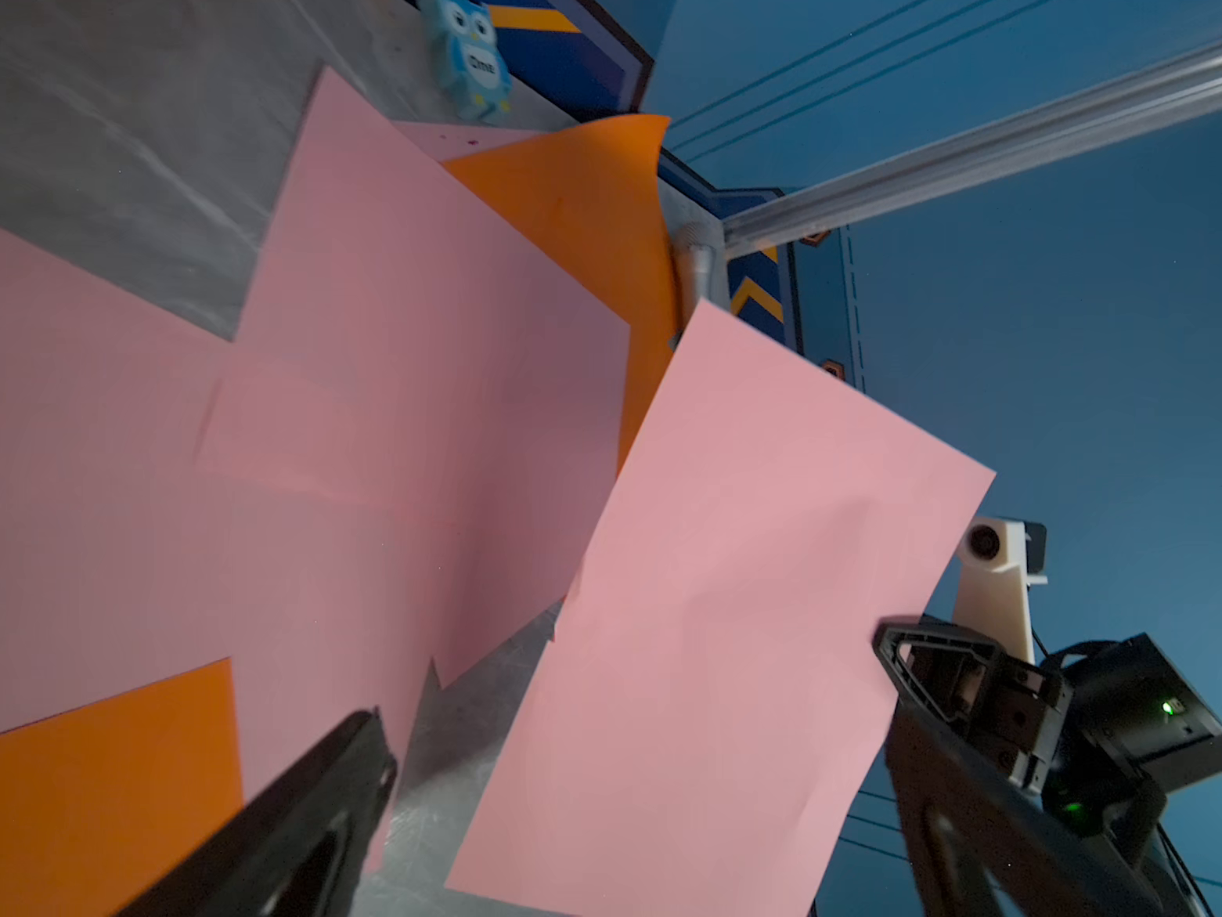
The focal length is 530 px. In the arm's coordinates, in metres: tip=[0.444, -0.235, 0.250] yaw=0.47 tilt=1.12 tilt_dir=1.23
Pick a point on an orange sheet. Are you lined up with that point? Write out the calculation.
Orange sheet: at (55, 814)
Where the gripper would land, going straight down: (184, 634)
Offset right in the picture ≈ -0.029 m
Offset up in the picture ≈ -0.054 m
Picture right, in the arm's axes = (cos(yaw), sin(yaw)) = (cos(0.47), sin(0.47)) = (0.892, 0.453)
Picture up, in the arm's axes = (-sin(yaw), cos(yaw)) = (-0.453, 0.892)
Move = offset right × picture right + offset up × picture up = -0.029 × (0.892, 0.453) + (-0.054) × (-0.453, 0.892) = (-0.001, -0.061) m
Goal = tip + move = (0.444, -0.235) + (-0.001, -0.061) = (0.443, -0.296) m
Distance to move = √((-0.001)² + (-0.061)²) = 0.061 m
Lined up (within 0.02 m)? 0.061 ≥ 0.02, so no
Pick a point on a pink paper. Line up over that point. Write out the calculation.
Pink paper: at (707, 713)
Where the gripper would land, going straight down: (184, 634)
Offset right in the picture ≈ 0.183 m
Offset up in the picture ≈ -0.047 m
Picture right, in the arm's axes = (cos(yaw), sin(yaw)) = (cos(0.47), sin(0.47)) = (0.892, 0.453)
Picture up, in the arm's axes = (-sin(yaw), cos(yaw)) = (-0.453, 0.892)
Move = offset right × picture right + offset up × picture up = 0.183 × (0.892, 0.453) + (-0.047) × (-0.453, 0.892) = (0.185, 0.041) m
Goal = tip + move = (0.444, -0.235) + (0.185, 0.041) = (0.629, -0.194) m
Distance to move = √(0.185² + 0.041²) = 0.189 m
Lined up before moving (within 0.02 m)? 0.189 ≥ 0.02, so no
